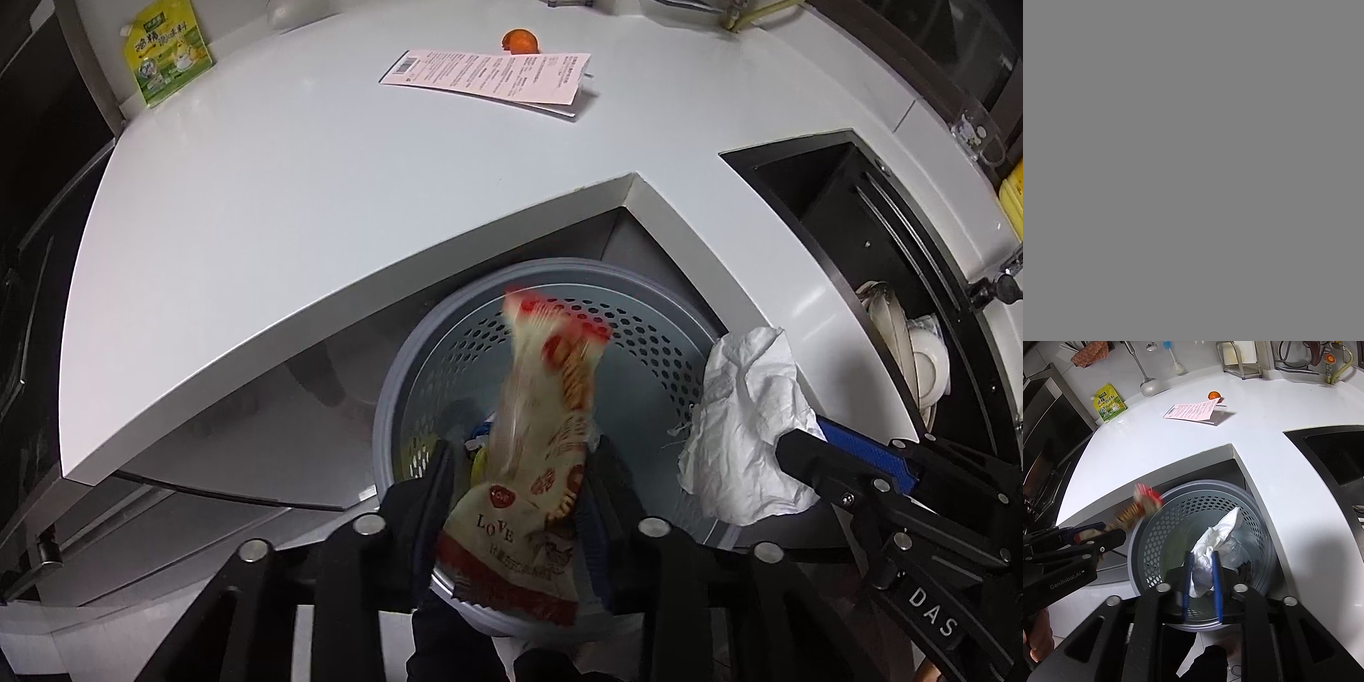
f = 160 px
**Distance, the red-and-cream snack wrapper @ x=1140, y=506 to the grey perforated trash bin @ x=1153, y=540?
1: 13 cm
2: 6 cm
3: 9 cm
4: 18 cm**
4

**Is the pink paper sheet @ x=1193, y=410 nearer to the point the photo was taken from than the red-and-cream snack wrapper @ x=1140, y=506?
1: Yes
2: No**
2

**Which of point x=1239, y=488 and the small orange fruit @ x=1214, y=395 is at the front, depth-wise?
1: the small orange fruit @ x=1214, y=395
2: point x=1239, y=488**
2

